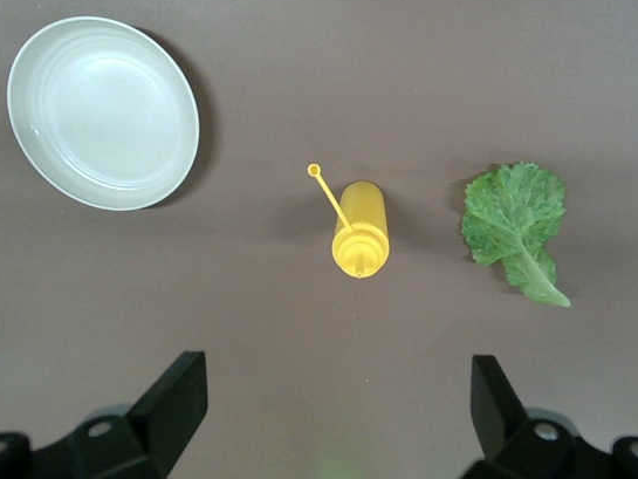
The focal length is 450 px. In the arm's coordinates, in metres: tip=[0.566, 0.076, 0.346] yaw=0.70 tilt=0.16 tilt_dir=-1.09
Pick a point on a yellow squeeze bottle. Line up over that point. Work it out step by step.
Yellow squeeze bottle: pixel (361, 247)
Spot straight below the gripper: (370, 170)
Gap right in the image ≈ -0.004 m
Gap up in the image ≈ -0.032 m
Image right, in the arm's axes = (cos(yaw), sin(yaw)) = (cos(0.70), sin(0.70)) = (0.765, 0.644)
Image up, in the arm's axes = (-sin(yaw), cos(yaw)) = (-0.644, 0.765)
Move = gap right · image right + gap up · image up = -0.004 · (0.765, 0.644) + (-0.032) · (-0.644, 0.765) = (0.018, -0.027) m
Target = tip + move = (0.566, 0.076) + (0.018, -0.027) = (0.584, 0.049) m
Length of the move = √(0.018² + (-0.027)²) = 0.032 m
Lined up before moving (within 0.02 m)? 0.032 ≥ 0.02, so no
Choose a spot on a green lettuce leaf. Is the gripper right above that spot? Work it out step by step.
Green lettuce leaf: pixel (514, 203)
Spot straight below the gripper: (370, 170)
Gap right in the image ≈ 0.155 m
Gap up in the image ≈ -0.033 m
Image right, in the arm's axes = (cos(yaw), sin(yaw)) = (cos(0.70), sin(0.70)) = (0.765, 0.644)
Image up, in the arm's axes = (-sin(yaw), cos(yaw)) = (-0.644, 0.765)
Move = gap right · image right + gap up · image up = 0.155 · (0.765, 0.644) + (-0.033) · (-0.644, 0.765) = (0.140, 0.075) m
Target = tip + move = (0.566, 0.076) + (0.140, 0.075) = (0.706, 0.151) m
Length of the move = √(0.140² + 0.075²) = 0.159 m
Lined up (within 0.02 m)? 0.159 ≥ 0.02, so no
